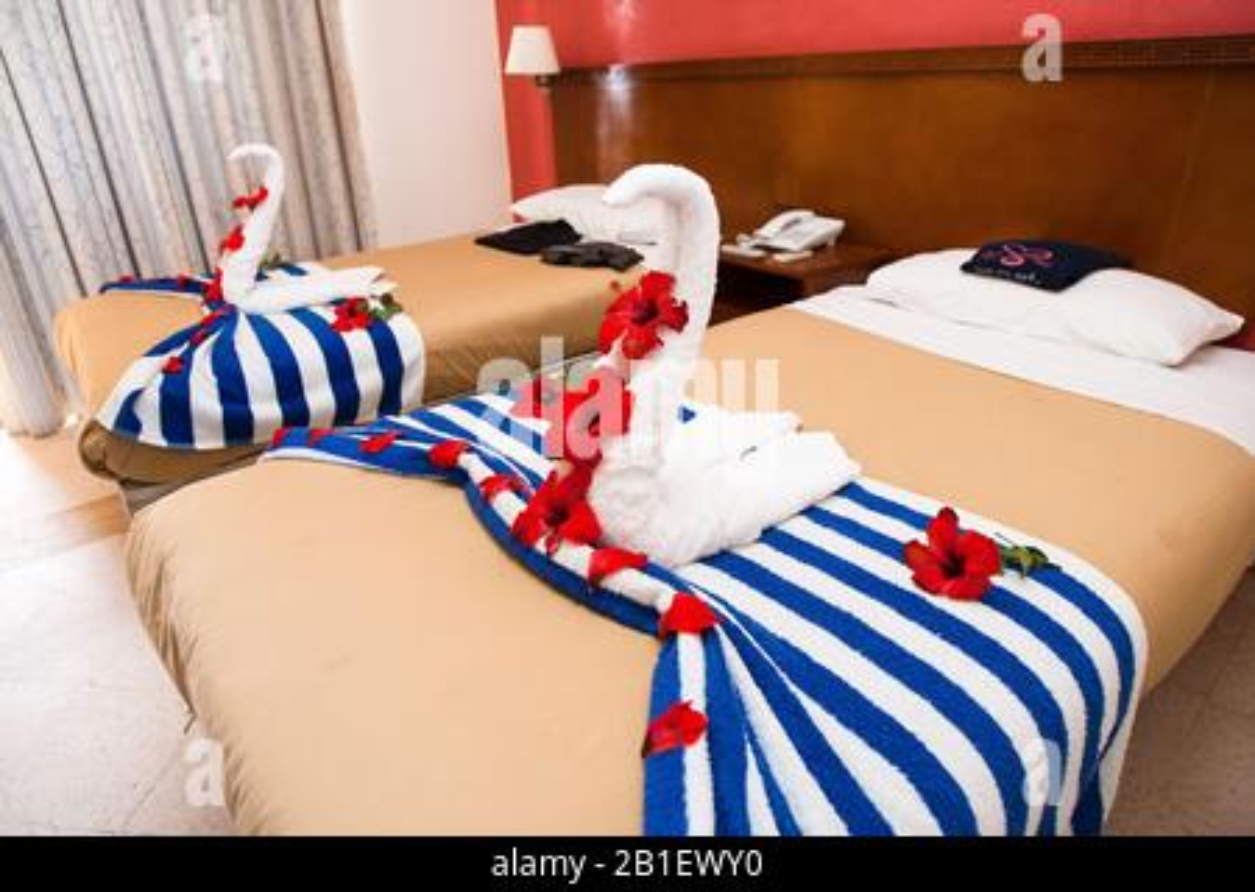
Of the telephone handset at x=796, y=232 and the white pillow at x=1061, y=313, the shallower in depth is the white pillow.
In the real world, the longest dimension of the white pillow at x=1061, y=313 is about 63.3 centimetres.
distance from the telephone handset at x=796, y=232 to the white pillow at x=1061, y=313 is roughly 70.8 centimetres
